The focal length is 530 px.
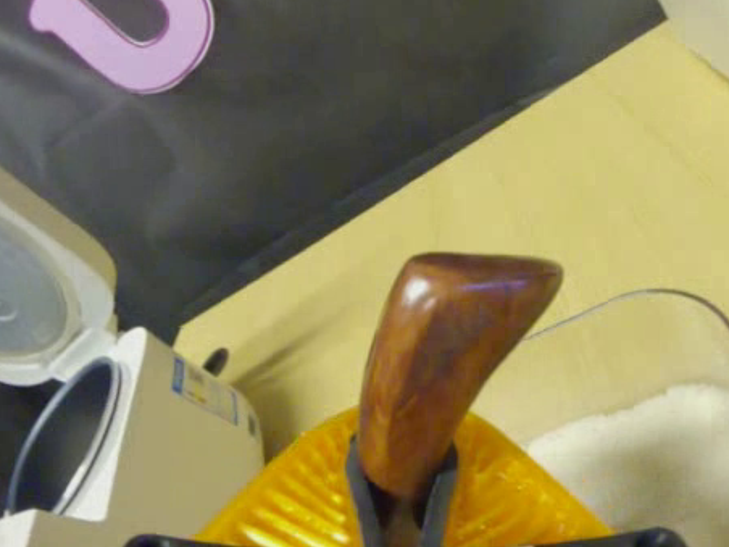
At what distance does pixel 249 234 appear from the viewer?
2.603ft

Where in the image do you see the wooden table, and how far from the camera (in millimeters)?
(660,186), 336 millimeters

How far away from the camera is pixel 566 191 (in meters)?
0.409

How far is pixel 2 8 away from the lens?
0.549 m

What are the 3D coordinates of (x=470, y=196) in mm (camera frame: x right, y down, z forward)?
(106, -87, 506)

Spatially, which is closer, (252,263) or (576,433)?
(576,433)

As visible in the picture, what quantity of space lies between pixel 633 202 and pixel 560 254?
7.2 centimetres

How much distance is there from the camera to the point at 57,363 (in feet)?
1.338

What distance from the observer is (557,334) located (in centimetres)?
32.1

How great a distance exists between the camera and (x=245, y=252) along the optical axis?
81.5 centimetres

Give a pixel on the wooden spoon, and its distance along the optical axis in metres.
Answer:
(442, 355), 0.089 metres

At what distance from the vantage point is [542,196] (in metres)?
0.428

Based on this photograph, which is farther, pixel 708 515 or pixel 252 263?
pixel 252 263

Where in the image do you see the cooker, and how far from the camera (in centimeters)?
(128, 452), 25.9 centimeters

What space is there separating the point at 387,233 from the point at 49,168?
584 millimetres

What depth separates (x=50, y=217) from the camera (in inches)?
13.41

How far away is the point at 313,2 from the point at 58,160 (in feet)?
1.644

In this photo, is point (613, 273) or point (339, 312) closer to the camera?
point (613, 273)

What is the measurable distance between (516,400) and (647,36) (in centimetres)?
47.8

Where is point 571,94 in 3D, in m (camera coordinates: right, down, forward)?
(0.226, -0.217, 0.500)
